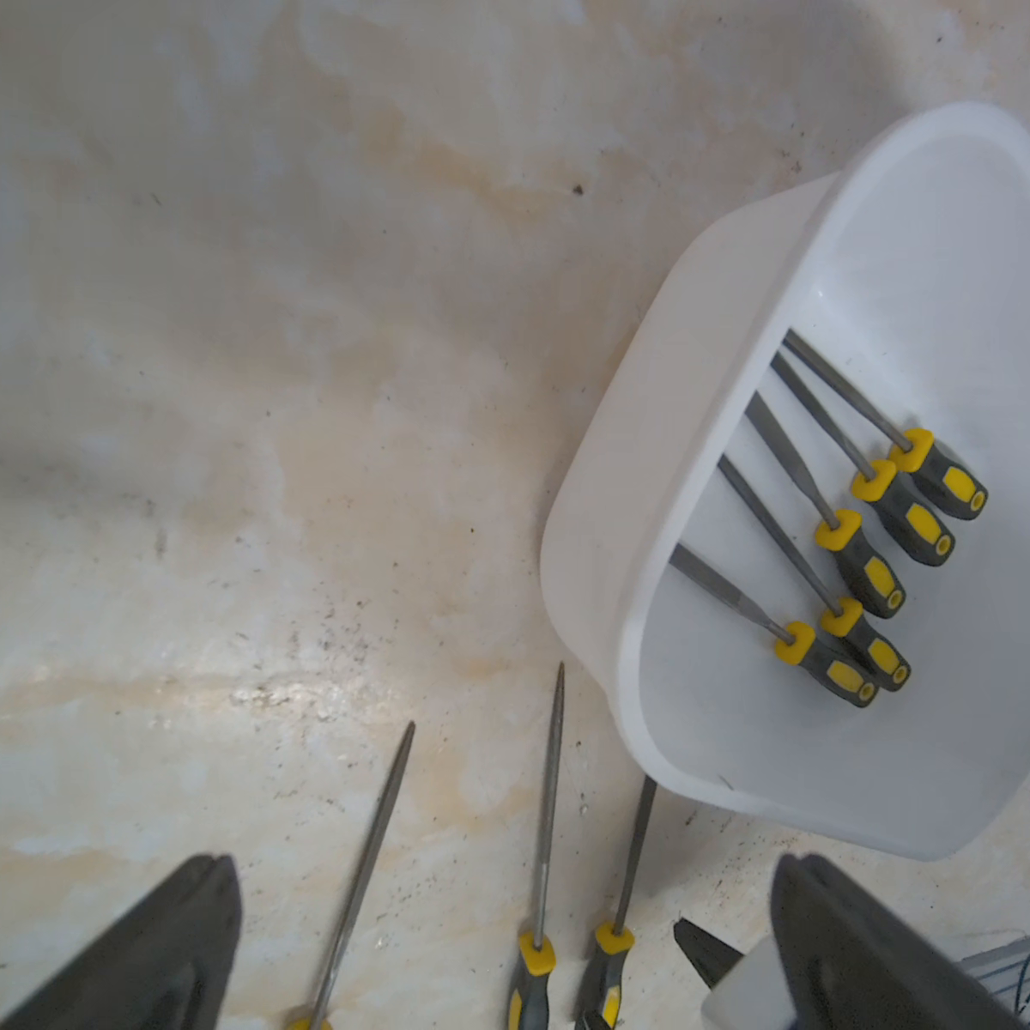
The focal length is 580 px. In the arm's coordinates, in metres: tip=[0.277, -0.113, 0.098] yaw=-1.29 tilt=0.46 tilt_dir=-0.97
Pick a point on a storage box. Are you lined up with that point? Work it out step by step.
Storage box: at (964, 267)
Spot straight below the gripper: (358, 631)
Error right in the picture ≈ 0.168 m
Error up in the picture ≈ 0.094 m
Picture right, in the arm's axes = (cos(yaw), sin(yaw)) = (cos(-1.29), sin(-1.29)) = (0.277, -0.961)
Picture up, in the arm's axes = (-sin(yaw), cos(yaw)) = (0.961, 0.277)
Move = error right × picture right + error up × picture up = 0.168 × (0.277, -0.961) + 0.094 × (0.961, 0.277) = (0.137, -0.135) m
Goal = tip + move = (0.277, -0.113) + (0.137, -0.135) = (0.414, -0.248) m
Distance to move = √(0.137² + (-0.135)²) = 0.192 m
Lined up (within 0.02 m)? 0.192 ≥ 0.02, so no
